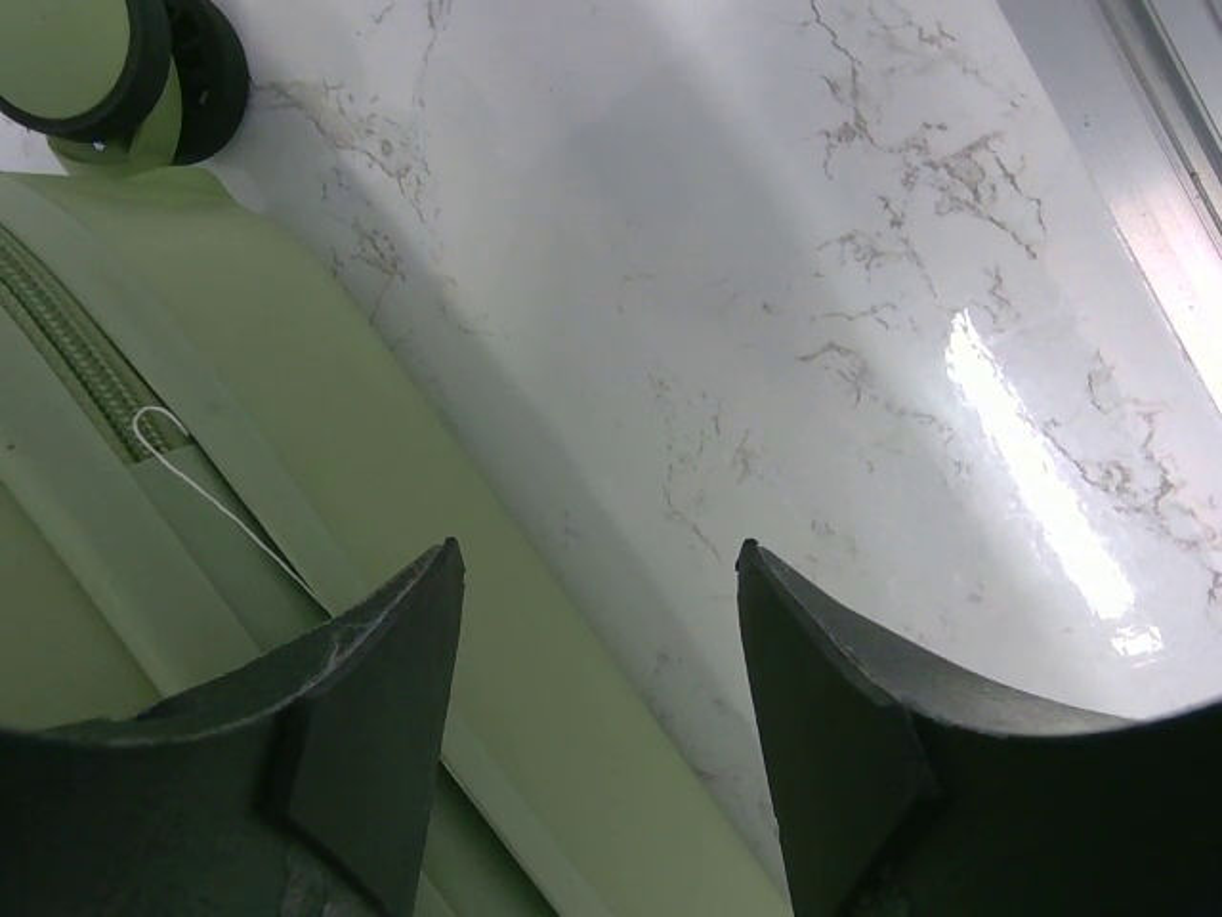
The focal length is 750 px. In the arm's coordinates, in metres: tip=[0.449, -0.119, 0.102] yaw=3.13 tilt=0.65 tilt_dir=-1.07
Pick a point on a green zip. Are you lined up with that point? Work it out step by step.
Green zip: at (90, 367)
Spot straight below the gripper: (698, 446)
Error right in the picture ≈ -0.087 m
Error up in the picture ≈ 0.040 m
Picture right, in the arm's axes = (cos(yaw), sin(yaw)) = (cos(3.13), sin(3.13)) = (-1.000, 0.012)
Picture up, in the arm's axes = (-sin(yaw), cos(yaw)) = (-0.012, -1.000)
Move = error right × picture right + error up × picture up = -0.087 × (-1.000, 0.012) + 0.040 × (-0.012, -1.000) = (0.087, -0.041) m
Goal = tip + move = (0.449, -0.119) + (0.087, -0.041) = (0.536, -0.160) m
Length of the move = √(0.087² + (-0.041)²) = 0.096 m
Lined up (within 0.02 m)? 0.096 ≥ 0.02, so no
